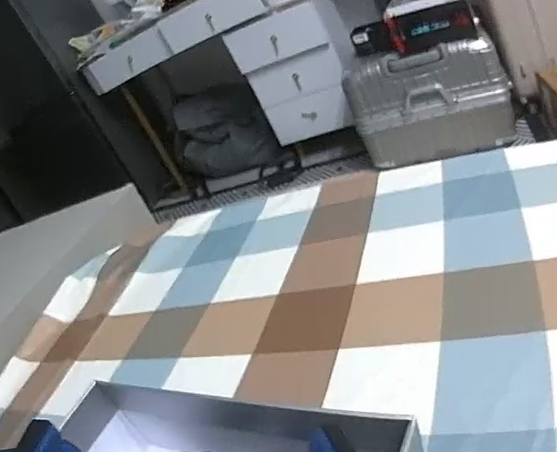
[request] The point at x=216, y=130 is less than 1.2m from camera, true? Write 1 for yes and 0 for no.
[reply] 0
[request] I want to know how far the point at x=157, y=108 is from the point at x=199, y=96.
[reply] 0.25m
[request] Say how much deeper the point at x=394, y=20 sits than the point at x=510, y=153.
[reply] 0.80m
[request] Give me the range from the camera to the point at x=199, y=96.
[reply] 2.00m
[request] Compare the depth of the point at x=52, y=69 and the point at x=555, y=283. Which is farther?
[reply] the point at x=52, y=69
